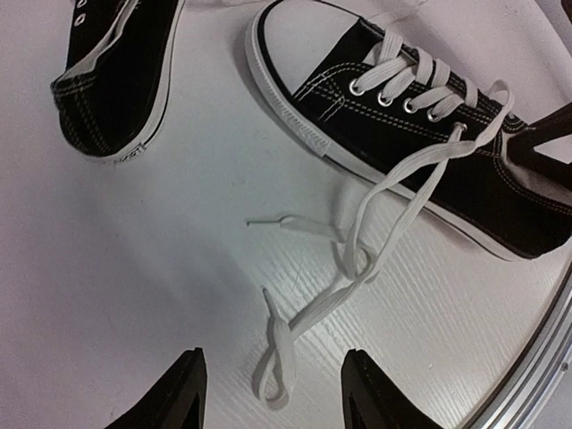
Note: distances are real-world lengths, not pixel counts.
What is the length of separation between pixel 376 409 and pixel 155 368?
14.1 cm

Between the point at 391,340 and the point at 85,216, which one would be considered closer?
the point at 85,216

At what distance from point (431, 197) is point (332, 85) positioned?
85mm

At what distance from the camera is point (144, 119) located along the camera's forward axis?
14.2 centimetres

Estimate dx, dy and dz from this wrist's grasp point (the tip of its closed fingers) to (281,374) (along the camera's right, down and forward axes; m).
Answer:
(0.002, 0.050, 0.074)

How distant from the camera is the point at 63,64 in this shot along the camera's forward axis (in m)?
0.160

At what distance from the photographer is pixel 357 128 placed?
159 millimetres

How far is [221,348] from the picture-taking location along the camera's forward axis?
0.534 feet

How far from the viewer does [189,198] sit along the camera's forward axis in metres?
0.169

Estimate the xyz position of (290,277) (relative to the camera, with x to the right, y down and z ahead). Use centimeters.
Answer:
(0.7, 4.0, 17.5)

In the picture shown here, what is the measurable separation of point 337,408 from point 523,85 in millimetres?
374

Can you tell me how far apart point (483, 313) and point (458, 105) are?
6.69 inches

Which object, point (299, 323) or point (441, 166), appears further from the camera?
point (299, 323)

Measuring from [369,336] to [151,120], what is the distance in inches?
7.29

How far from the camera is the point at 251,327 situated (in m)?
0.168

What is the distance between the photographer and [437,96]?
0.146 meters

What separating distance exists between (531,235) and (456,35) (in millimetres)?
205

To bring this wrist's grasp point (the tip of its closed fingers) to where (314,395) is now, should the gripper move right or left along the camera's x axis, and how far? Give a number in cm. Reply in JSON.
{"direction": "right", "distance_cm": 2.3}

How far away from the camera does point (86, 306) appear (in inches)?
5.88

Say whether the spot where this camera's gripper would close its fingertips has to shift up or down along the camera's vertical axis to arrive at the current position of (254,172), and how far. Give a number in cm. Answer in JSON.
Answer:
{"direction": "up", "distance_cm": 7.4}

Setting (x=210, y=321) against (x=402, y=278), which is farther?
(x=402, y=278)

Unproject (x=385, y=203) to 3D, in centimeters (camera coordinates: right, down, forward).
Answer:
(7.1, -0.4, 19.3)

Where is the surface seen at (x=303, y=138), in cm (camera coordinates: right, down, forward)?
(1.5, -4.2, 17.8)

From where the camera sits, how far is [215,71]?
18.0 centimetres

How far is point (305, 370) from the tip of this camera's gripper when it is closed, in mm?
92
